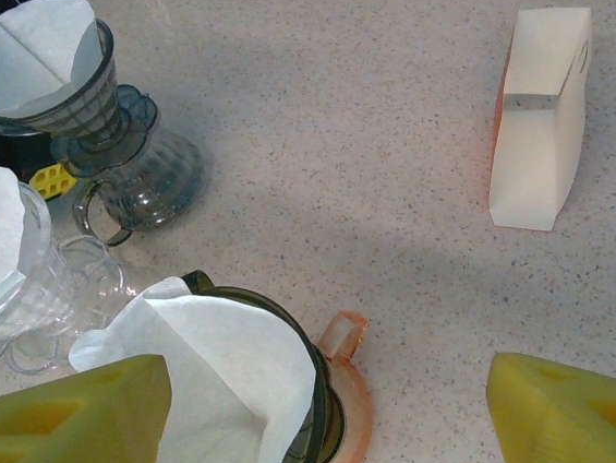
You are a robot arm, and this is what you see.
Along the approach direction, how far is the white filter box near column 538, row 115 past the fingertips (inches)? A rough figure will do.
About 13 in
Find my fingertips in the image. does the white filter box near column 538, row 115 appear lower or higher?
Higher
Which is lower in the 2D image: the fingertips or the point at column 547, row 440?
The point at column 547, row 440
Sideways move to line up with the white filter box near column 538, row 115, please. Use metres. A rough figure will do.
Right: 0.20 m
